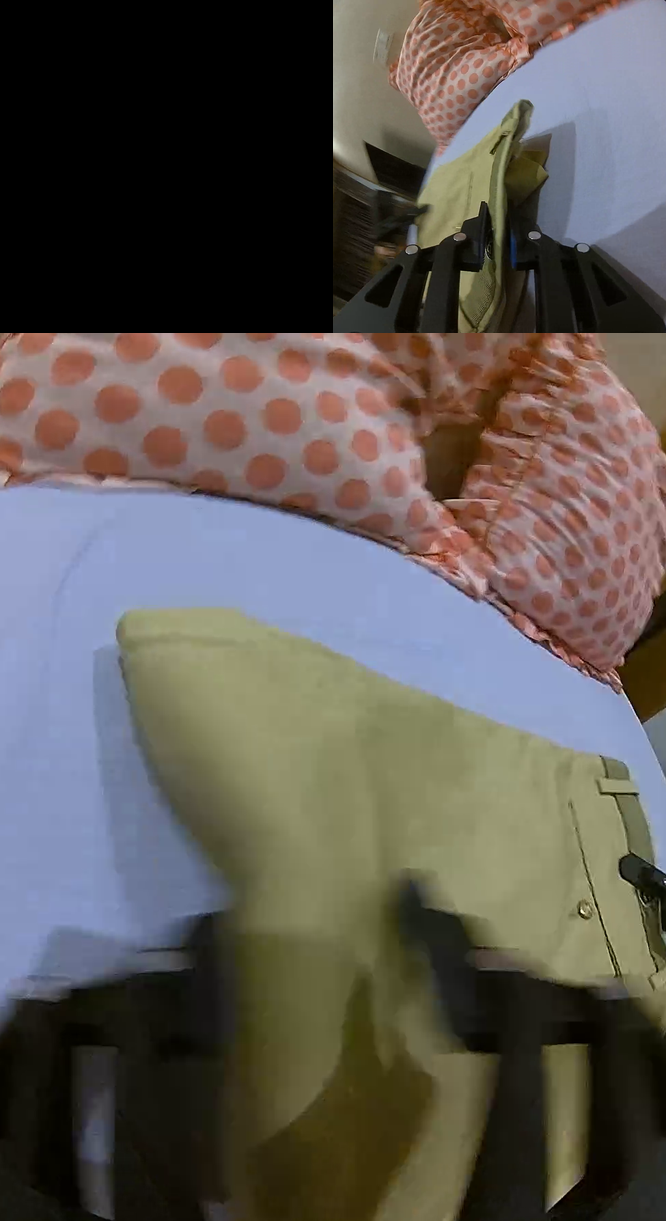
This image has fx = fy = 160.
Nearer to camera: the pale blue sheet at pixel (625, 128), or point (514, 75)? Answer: The pale blue sheet at pixel (625, 128) is the nearer one.
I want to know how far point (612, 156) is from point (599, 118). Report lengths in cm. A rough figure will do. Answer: ~3 cm
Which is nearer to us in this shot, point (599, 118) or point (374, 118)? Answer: Point (599, 118) is closest.
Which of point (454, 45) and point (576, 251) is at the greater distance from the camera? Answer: Looks like point (454, 45).
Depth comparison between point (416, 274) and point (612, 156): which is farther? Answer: Point (612, 156) sits farther back.
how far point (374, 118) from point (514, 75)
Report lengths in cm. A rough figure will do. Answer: 97 cm or so.
